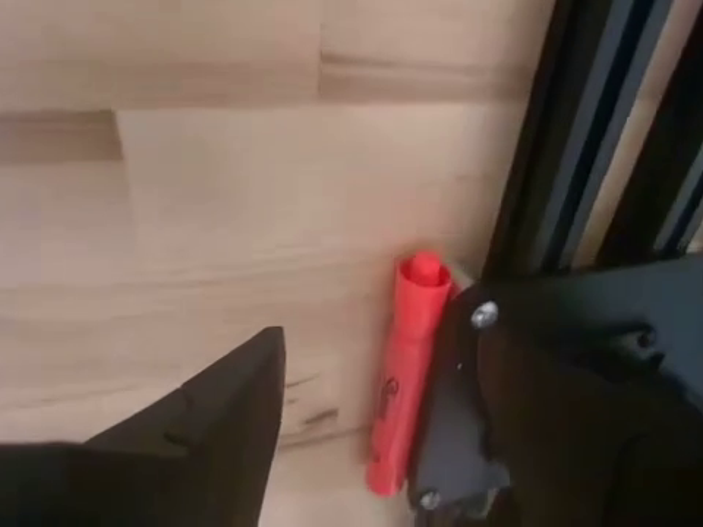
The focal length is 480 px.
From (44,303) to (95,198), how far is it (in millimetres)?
37

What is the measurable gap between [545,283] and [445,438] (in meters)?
0.08

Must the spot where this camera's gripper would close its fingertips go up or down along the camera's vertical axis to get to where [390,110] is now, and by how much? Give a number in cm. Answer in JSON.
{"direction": "up", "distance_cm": 6.3}

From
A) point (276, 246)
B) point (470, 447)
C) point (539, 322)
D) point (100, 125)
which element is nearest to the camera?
point (100, 125)

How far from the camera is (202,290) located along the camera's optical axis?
0.482 ft

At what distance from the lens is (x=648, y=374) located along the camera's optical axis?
17.5cm

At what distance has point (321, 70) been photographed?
123 mm

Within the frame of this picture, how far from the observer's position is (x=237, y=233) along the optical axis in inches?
5.53

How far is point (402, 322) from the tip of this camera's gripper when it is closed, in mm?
57

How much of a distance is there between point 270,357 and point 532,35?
0.389ft

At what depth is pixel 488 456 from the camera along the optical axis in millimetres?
210

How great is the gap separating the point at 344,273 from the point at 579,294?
3.27 inches

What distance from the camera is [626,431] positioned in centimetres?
6.3

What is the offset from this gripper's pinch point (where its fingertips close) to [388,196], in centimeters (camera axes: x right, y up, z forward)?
(0.4, 4.0, 4.2)

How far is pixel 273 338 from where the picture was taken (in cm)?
9.7

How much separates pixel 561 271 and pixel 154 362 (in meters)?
0.14

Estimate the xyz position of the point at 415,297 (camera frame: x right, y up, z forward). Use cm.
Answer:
(2.1, -1.1, 15.7)

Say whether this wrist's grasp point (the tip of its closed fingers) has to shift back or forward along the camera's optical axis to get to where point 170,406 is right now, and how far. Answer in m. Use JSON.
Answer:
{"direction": "back", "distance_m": 0.043}

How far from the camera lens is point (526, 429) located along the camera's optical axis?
0.09 m

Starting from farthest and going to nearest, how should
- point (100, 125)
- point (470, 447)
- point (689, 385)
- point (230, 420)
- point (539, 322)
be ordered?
point (689, 385)
point (470, 447)
point (539, 322)
point (100, 125)
point (230, 420)

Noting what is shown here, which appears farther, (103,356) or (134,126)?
(103,356)

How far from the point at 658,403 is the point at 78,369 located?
15.3 centimetres

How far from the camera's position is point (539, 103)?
146 mm

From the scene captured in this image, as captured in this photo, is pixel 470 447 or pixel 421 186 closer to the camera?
pixel 421 186

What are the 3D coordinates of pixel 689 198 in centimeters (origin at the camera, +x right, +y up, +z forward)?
(11.9, 2.3, 16.9)

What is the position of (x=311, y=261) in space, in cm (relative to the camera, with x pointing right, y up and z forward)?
(-1.3, 0.1, 15.4)
